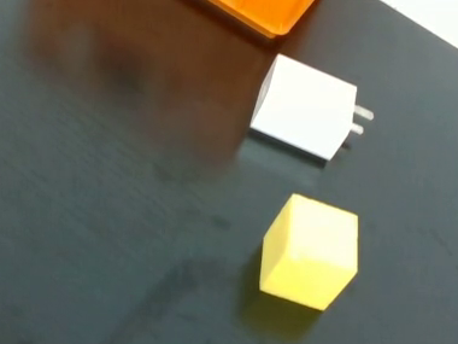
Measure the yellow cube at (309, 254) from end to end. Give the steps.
Real size ≈ 4.9 cm
Endpoints: (295, 300), (326, 205)
Size in pixels = √((326 − 295)² + (300 − 205)²) = 100 px
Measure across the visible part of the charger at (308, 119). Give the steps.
Real size ≈ 4.8 cm
Endpoints: (297, 148), (328, 74)
Size in pixels = √((328 − 297)² + (148 − 74)²) = 80 px
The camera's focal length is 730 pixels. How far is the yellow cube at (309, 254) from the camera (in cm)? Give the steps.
Distance from the camera = focal length × real size ÷ size in pixels = 730 × 4.9 ÷ 100 = 35.8 cm
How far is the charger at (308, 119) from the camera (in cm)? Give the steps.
Distance from the camera = focal length × real size ÷ size in pixels = 730 × 4.8 ÷ 80 = 43.8 cm
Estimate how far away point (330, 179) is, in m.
0.431
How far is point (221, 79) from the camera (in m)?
0.453
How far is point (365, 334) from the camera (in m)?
0.367
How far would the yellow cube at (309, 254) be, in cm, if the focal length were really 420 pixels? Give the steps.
Distance from the camera = focal length × real size ÷ size in pixels = 420 × 4.9 ÷ 100 = 20.6 cm
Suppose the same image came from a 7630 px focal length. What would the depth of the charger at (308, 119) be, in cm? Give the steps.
Distance from the camera = focal length × real size ÷ size in pixels = 7630 × 4.8 ÷ 80 = 457.8 cm
